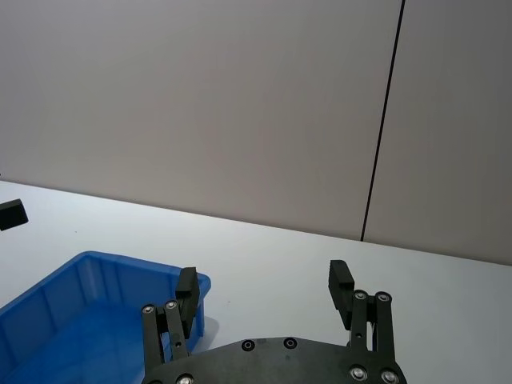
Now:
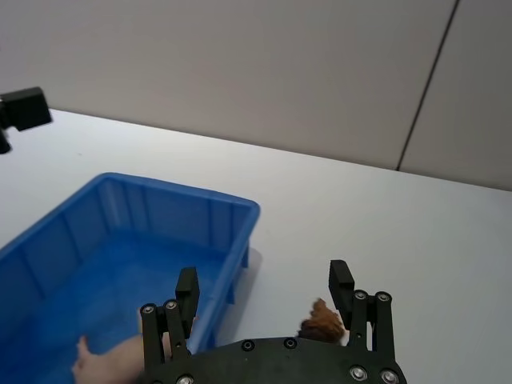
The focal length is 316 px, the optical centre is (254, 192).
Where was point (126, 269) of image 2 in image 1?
[94, 338]
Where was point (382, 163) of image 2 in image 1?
[344, 234]
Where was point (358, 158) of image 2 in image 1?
[323, 230]
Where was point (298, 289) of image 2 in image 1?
hidden
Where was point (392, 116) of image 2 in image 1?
[347, 193]
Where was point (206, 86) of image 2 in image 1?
[188, 171]
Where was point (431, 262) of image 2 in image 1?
hidden
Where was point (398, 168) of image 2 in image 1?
[361, 238]
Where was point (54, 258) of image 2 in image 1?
[31, 329]
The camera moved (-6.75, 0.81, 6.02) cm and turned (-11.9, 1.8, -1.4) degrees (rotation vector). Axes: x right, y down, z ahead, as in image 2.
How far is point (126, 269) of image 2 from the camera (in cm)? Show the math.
Same point in image 1: (94, 338)
Lens distortion: small
Without the rotation = (94, 338) rotated by (11.9, -1.8, 1.4) degrees = (90, 262)
Parallax in x = 90 − 126 = -36 px
Pixels from centre = 90 − 254 = -164 px
Depth = (focal length × move right − pixels from centre × move ahead) / parallax = (316 × (-6.75) − (-164) × 6.02) / (-36) = (-2133 − (-987.28)) / (-36) = -1145.72 / (-36) = 31.8 cm
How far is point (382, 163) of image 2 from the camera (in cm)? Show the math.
Same point in image 1: (344, 234)
Lens distortion: small
Without the rotation = (344, 234) rotated by (11.9, -1.8, 1.4) degrees = (333, 170)
Parallax in x = 333 − 382 = -49 px
Pixels from centre = 333 − 254 = 79 px
Depth = (focal length × move right − pixels from centre × move ahead) / parallax = (316 × (-6.75) − 79 × 6.02) / (-49) = (-2133 − 475.58) / (-49) = -2608.58 / (-49) = 53.2 cm
